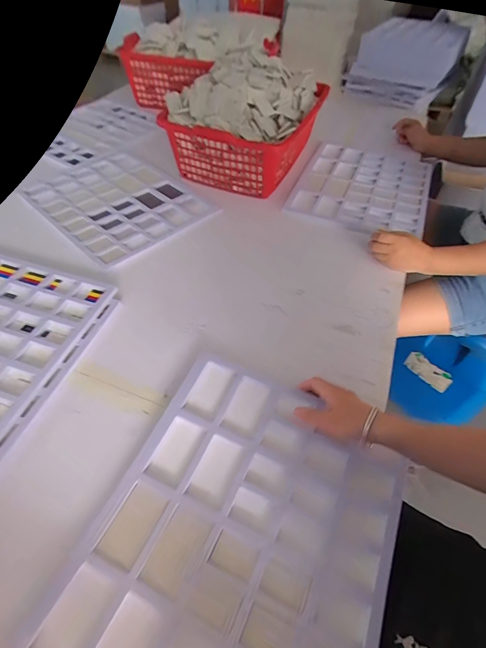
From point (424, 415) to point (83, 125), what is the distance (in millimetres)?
1437

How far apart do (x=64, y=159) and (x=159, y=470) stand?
94.3 centimetres

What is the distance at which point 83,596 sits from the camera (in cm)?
40.1

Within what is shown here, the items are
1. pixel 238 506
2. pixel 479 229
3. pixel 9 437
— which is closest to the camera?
pixel 238 506

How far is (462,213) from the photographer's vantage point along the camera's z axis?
99.1cm

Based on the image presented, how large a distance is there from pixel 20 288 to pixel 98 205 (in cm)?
30.7

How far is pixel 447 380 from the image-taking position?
3.535 feet

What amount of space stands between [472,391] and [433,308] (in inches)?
15.11

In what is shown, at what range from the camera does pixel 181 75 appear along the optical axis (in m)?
1.146

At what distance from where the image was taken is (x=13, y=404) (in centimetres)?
54.3

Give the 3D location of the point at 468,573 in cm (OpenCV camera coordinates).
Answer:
(26.2, 29.0, 41.1)

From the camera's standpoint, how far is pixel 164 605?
394mm

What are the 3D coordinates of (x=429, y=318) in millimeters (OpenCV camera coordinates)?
(461, -14, 874)

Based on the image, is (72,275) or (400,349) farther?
(400,349)

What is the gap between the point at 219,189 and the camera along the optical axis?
3.146 feet

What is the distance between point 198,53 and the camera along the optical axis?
3.761 ft

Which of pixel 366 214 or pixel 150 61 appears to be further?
pixel 150 61

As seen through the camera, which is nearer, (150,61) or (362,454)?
(362,454)

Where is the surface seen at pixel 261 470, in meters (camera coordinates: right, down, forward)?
(0.026, 0.203, 0.490)

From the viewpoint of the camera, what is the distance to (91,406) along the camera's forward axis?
55.9 centimetres

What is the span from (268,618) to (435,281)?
0.749 m

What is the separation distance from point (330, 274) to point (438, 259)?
22.1 cm

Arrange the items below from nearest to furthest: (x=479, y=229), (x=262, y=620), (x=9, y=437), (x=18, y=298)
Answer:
(x=262, y=620) < (x=9, y=437) < (x=18, y=298) < (x=479, y=229)
